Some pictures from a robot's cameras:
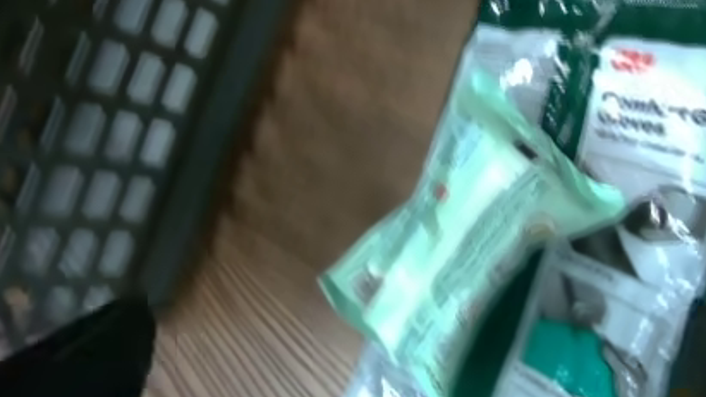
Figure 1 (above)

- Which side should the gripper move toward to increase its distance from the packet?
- Left.
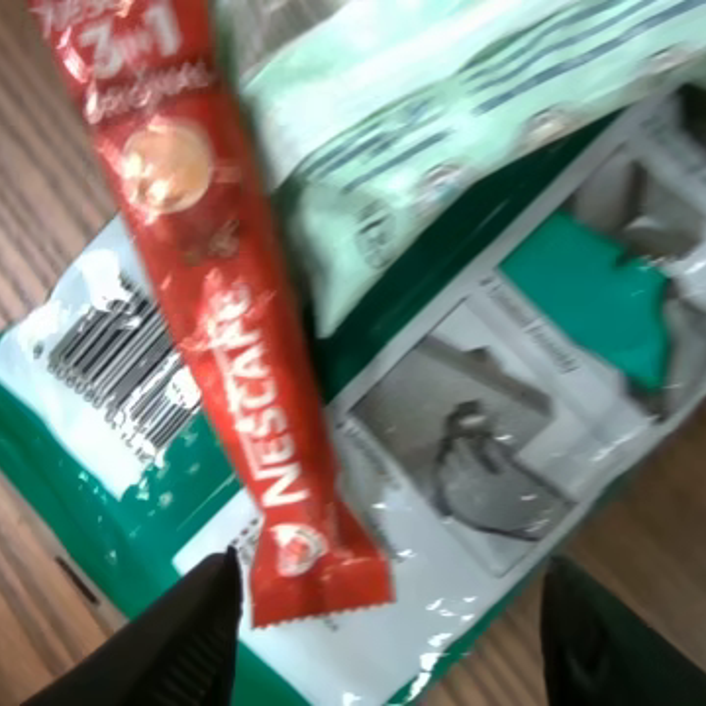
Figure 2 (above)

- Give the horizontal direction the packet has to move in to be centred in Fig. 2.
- Right.
